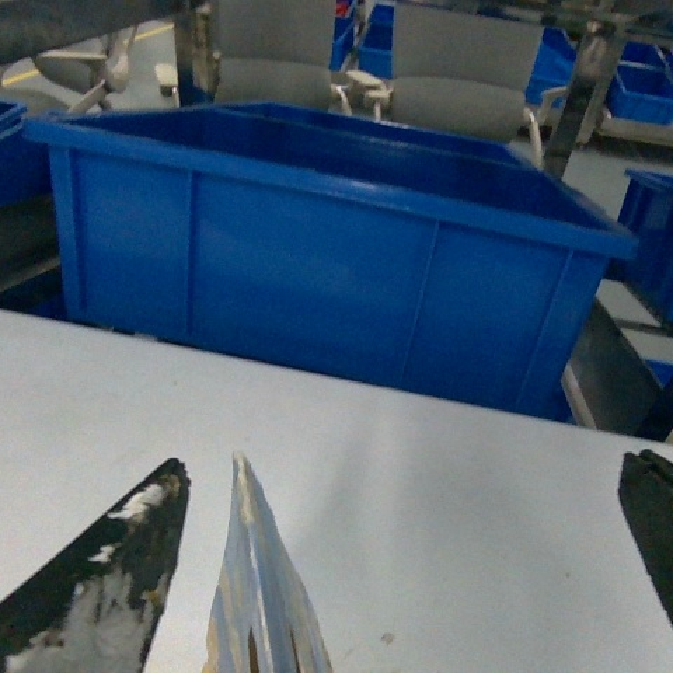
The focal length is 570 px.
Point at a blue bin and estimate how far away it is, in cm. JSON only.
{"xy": [227, 230], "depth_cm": 43.6}
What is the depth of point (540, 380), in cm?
46.8
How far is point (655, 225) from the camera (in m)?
0.856
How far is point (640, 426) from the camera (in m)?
0.450
